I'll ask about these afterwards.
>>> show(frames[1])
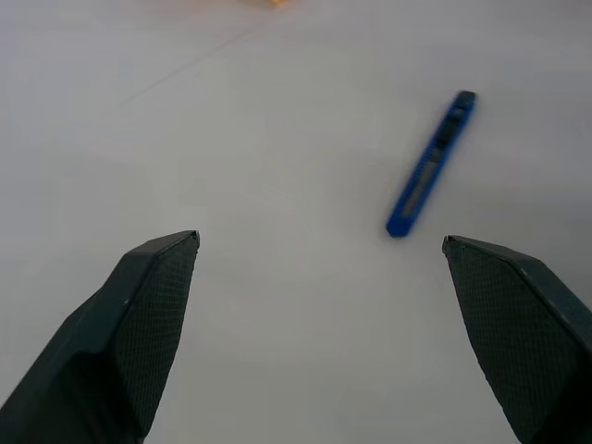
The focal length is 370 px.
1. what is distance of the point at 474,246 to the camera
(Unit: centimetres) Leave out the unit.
8.9
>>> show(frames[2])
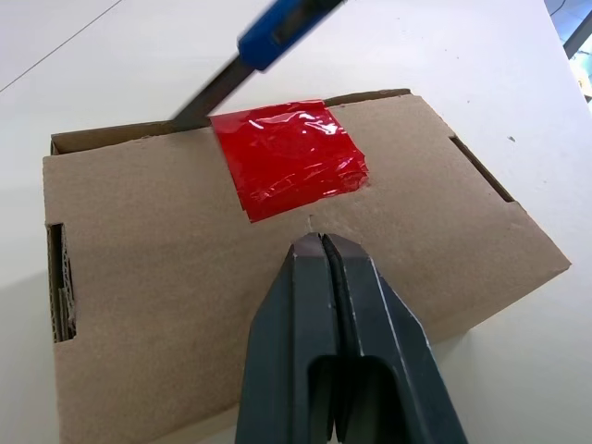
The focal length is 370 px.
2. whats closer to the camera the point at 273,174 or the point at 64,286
point at 64,286
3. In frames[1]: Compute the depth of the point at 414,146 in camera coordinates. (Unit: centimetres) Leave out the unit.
25.6
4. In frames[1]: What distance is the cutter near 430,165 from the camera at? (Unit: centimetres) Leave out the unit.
23.0
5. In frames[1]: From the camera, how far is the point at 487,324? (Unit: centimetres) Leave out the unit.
8.1
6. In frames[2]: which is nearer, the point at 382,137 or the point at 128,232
point at 128,232
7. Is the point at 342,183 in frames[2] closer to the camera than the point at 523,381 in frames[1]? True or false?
False.
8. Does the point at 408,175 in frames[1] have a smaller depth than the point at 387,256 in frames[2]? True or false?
False.
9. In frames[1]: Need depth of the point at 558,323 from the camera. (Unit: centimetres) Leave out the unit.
6.0
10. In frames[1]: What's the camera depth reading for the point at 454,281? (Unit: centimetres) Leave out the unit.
10.0
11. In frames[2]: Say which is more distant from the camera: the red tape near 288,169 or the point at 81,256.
red tape near 288,169
